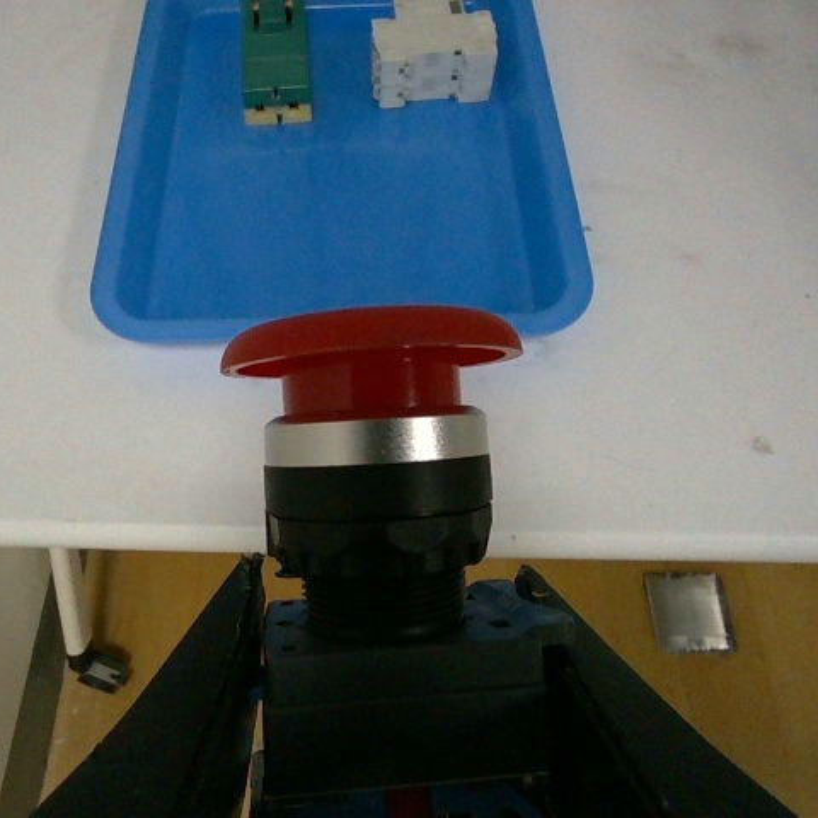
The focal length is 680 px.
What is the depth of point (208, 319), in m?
0.350
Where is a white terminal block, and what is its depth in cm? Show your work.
Pixel: (433, 51)
Edges: (372, 53), (496, 53)
Apparent span = 496 - 372 = 124 px
Actual span ≈ 7.7 cm
Depth = focal length × actual span / apparent span = 680 × 7.7 / 124 = 42.2 cm
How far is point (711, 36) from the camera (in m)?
0.475
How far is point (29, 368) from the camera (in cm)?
37.9
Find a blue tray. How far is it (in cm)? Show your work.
Pixel: (421, 203)
Edges: (115, 171), (568, 171)
Apparent span = 568 - 115 = 453 px
Actual span ≈ 25.8 cm
Depth = focal length × actual span / apparent span = 680 × 25.8 / 453 = 38.7 cm
